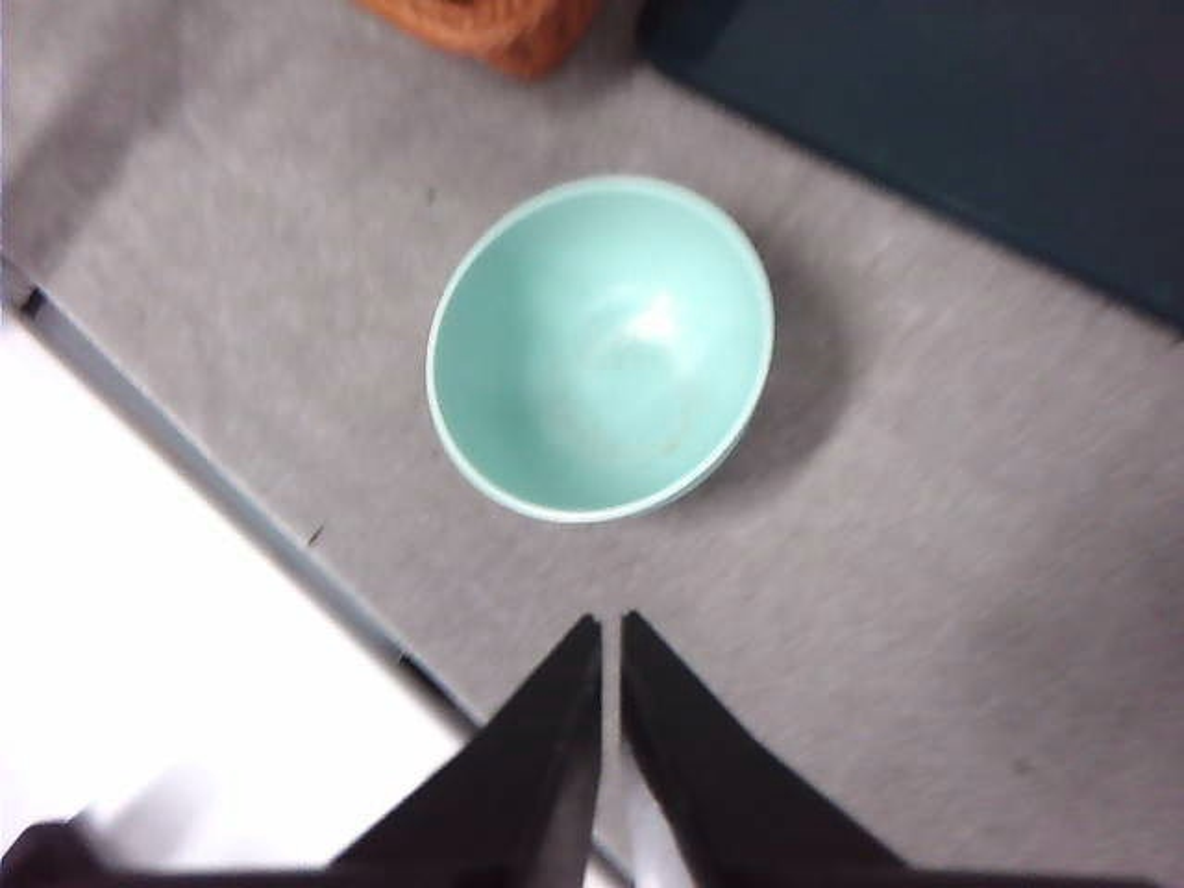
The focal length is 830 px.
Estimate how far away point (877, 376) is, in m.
0.305
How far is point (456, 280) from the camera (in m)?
0.292
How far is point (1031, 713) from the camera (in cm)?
26.4
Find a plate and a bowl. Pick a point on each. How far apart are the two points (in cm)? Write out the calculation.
Plate: at (962, 113), depth ≈ 31.9 cm
Bowl: at (602, 352), depth ≈ 33.2 cm
Gap across the image ≈ 16.3 cm
Depth gap = 33.2 − 31.9 = 1.3 cm
Total distance = √(gap across the image² + depth gap²) = √(16.3² + 1.3²) = 16.4 cm
